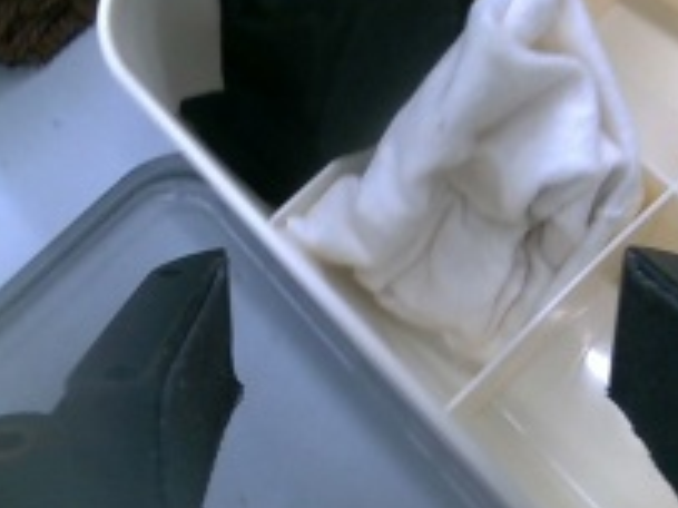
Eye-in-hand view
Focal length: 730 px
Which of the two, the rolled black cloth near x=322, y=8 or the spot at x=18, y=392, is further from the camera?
spot at x=18, y=392

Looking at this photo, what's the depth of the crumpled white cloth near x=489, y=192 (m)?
0.152

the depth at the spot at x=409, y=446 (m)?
0.191

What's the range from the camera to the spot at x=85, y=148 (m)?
0.241

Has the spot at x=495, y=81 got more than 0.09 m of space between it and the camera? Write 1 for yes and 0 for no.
1

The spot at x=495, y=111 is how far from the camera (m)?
0.135

